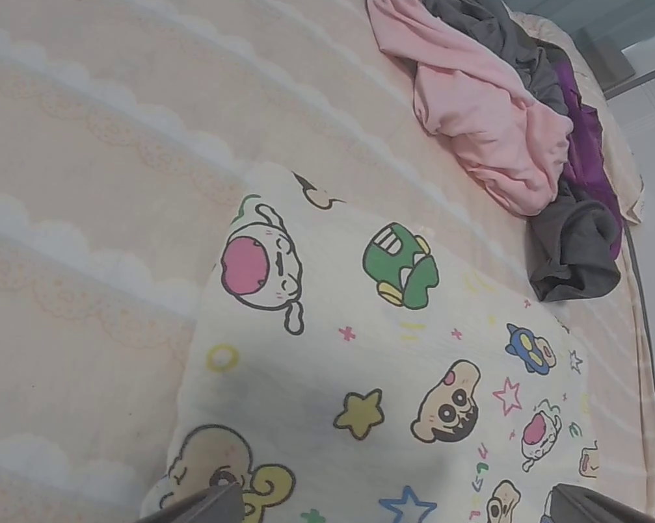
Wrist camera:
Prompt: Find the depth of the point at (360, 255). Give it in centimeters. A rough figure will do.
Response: The point at (360, 255) sits about 16 centimeters away.

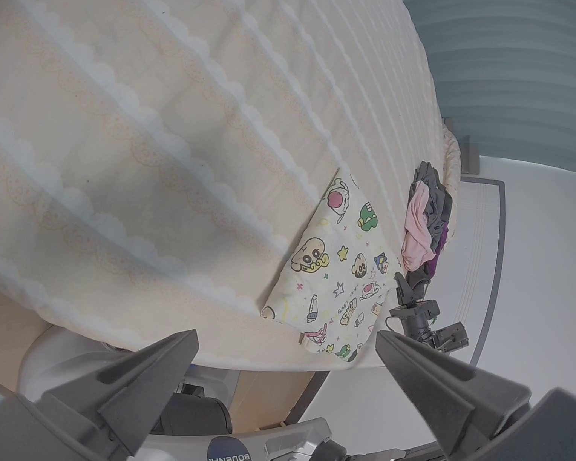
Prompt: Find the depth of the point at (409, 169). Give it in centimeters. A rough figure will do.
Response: The point at (409, 169) sits about 51 centimeters away.

